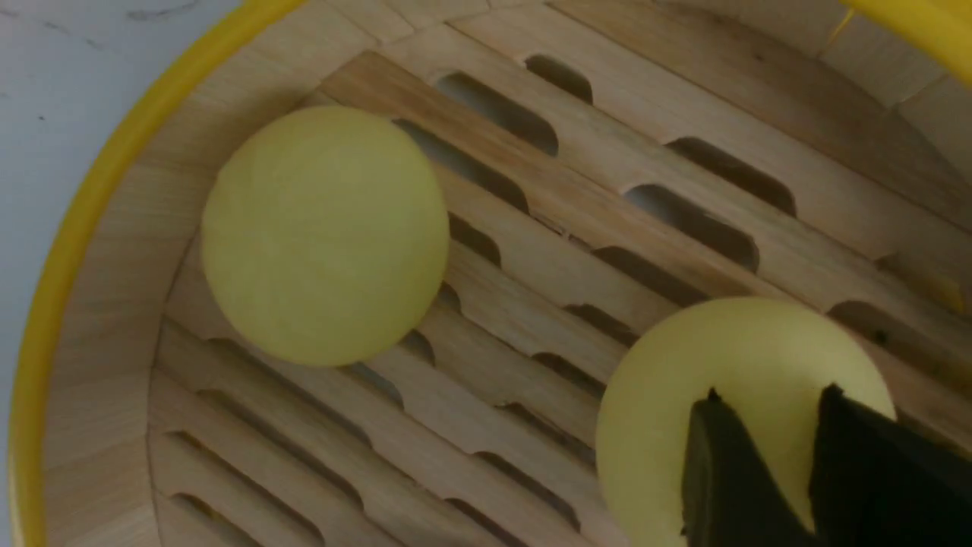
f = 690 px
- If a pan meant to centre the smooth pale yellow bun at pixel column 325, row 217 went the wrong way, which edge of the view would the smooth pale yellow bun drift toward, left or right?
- left
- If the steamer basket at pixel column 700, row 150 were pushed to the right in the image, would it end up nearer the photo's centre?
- no
